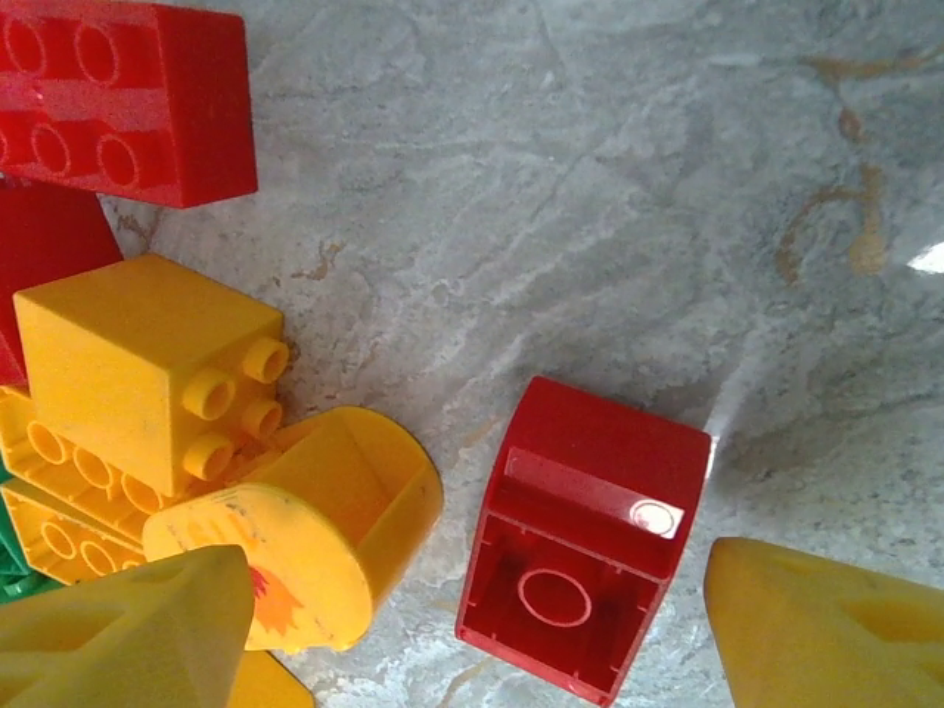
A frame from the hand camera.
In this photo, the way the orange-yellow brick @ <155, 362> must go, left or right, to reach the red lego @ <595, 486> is right.
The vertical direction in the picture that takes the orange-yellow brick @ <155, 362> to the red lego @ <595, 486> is down.
